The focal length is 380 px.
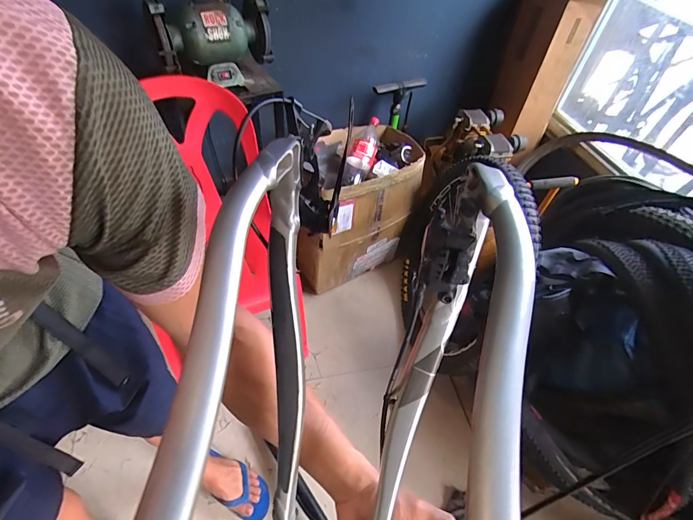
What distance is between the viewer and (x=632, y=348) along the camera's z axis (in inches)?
35.77

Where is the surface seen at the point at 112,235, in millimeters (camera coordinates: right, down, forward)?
(-144, -15, 236)

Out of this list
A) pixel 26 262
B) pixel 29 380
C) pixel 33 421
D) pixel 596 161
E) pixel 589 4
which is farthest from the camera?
pixel 596 161

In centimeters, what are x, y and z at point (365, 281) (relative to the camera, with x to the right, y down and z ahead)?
(7.5, 8.4, 153.1)

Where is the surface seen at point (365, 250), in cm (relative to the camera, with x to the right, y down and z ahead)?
(7.1, -3.5, 141.9)

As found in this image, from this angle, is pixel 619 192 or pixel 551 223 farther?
pixel 551 223

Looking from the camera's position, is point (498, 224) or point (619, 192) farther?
point (619, 192)

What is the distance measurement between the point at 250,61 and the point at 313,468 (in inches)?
42.73

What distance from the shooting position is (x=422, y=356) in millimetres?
337

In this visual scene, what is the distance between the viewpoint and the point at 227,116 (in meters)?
1.038

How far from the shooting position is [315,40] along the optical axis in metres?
1.207

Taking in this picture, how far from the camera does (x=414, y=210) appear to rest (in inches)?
57.31

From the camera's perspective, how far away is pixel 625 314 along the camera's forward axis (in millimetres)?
919

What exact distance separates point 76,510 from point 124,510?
0.949ft

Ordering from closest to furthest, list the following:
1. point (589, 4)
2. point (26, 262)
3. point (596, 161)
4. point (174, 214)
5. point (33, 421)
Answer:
point (26, 262)
point (174, 214)
point (33, 421)
point (589, 4)
point (596, 161)

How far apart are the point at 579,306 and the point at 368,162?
2.531 feet

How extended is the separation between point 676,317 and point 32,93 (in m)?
1.069

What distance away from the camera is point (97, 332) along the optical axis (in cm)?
52.5

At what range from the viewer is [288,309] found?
34.5 cm

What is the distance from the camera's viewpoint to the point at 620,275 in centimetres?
90.0

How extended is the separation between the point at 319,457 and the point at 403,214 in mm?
1099

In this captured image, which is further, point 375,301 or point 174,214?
point 375,301

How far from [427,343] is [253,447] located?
0.970 metres
